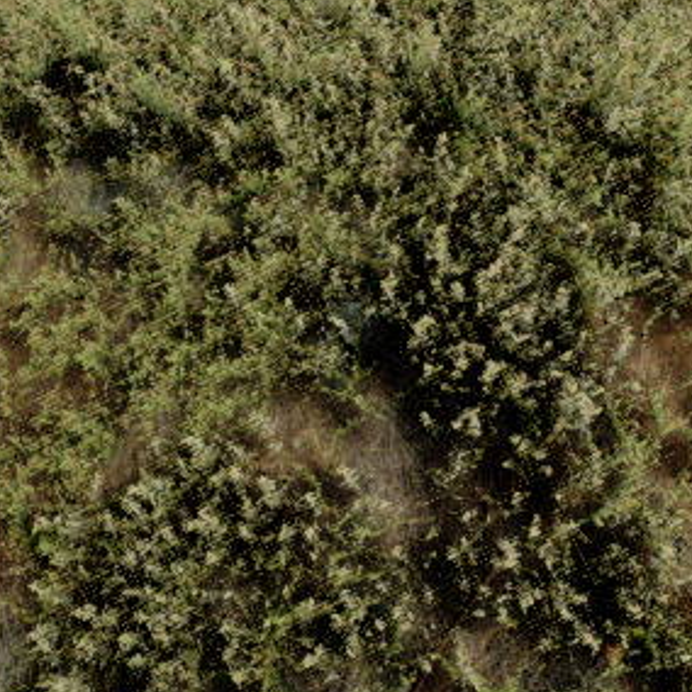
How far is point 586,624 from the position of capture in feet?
5.48

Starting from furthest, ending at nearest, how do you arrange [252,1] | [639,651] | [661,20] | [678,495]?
[252,1] > [661,20] > [678,495] > [639,651]

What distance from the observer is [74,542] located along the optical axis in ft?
5.85

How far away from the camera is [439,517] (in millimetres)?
1797

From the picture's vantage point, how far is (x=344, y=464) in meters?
1.81

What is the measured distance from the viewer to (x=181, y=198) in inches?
78.9

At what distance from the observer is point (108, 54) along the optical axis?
2.15 m

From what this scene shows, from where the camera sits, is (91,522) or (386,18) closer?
(91,522)

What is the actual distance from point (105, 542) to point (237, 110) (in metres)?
1.09

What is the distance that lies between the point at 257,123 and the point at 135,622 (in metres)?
1.22

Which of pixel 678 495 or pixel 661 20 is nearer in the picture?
pixel 678 495

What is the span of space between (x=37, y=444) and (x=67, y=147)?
2.54 feet

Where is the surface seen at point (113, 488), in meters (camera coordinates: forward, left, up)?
(1.88, 0.54, -0.31)

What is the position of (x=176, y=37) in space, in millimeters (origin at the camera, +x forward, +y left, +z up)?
(1955, 453, 824)

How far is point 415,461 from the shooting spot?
1.83 m

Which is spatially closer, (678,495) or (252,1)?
(678,495)

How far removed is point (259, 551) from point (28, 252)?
94cm

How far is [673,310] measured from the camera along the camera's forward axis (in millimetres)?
1835

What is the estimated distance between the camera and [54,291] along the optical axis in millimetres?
1917

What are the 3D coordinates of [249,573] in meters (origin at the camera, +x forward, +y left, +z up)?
(1.76, 0.21, -0.47)

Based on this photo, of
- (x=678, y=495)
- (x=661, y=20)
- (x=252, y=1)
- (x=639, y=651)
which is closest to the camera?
(x=639, y=651)

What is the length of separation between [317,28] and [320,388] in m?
0.95

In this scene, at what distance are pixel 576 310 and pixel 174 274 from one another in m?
0.98
